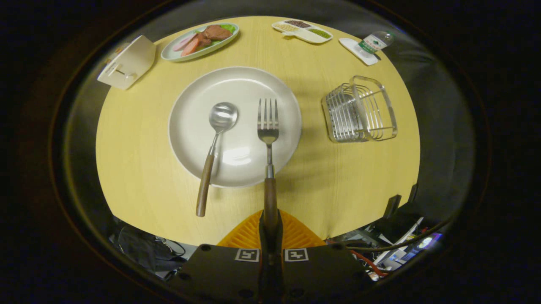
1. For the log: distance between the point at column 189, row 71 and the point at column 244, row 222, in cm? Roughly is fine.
That's roughly 33cm.
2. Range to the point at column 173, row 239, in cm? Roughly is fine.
I'd say 21cm.
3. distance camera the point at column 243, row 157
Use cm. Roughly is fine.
The point at column 243, row 157 sits about 22cm away.
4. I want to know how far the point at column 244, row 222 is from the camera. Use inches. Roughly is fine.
I'd estimate 4in.
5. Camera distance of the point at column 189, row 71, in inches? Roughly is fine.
That's 8in.
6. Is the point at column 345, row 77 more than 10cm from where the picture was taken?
Yep
